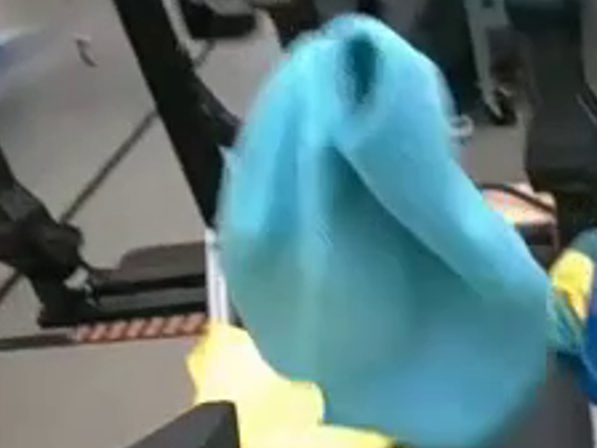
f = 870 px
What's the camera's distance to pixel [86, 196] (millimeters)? 3502 millimeters, roughly.
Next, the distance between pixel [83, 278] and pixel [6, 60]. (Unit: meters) That's roughly 4.034 meters.
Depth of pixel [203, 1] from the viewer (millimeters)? Pixel [203, 1] sits about 394 millimeters away.
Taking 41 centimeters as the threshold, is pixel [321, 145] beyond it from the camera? No.
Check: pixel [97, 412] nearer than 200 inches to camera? Yes.
